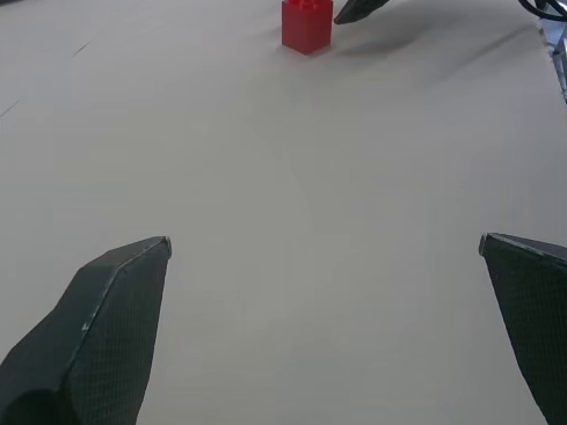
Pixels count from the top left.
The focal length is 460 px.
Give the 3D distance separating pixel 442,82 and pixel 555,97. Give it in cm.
Approximately 7.6 cm.
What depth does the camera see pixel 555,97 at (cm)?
Close to 31.3 cm.
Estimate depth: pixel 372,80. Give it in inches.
Roughly 13.0 in.
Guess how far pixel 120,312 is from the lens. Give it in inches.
2.8 in from the camera.
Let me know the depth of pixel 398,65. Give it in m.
Roughly 0.343 m.
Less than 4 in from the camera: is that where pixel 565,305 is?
yep
